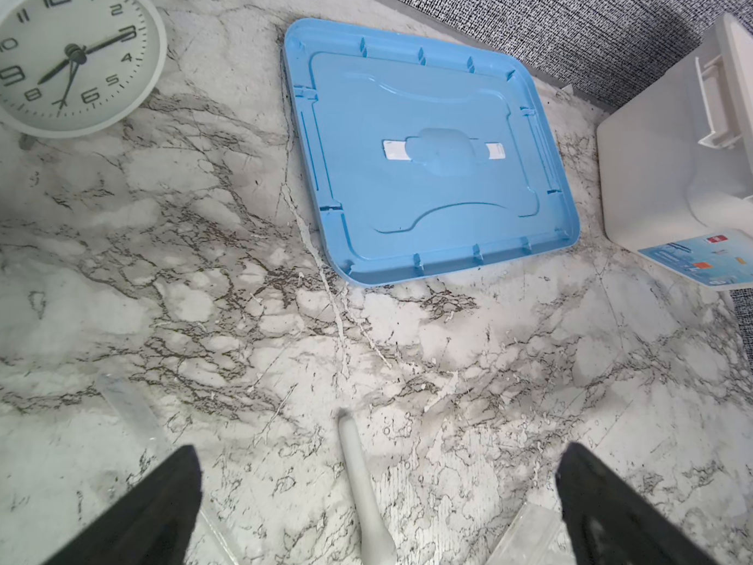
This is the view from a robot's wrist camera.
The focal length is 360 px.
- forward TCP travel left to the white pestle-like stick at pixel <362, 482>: 0.107 m
